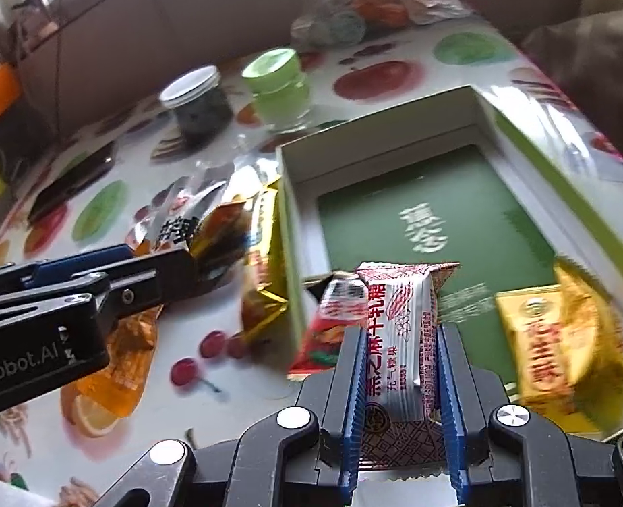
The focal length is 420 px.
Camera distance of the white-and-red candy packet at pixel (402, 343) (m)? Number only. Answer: 0.111
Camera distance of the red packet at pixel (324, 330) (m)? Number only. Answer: 0.167
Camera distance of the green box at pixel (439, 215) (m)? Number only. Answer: 0.238
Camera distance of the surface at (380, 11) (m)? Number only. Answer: 0.457
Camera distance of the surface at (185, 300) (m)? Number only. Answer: 0.275
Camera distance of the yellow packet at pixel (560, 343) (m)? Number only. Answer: 0.140
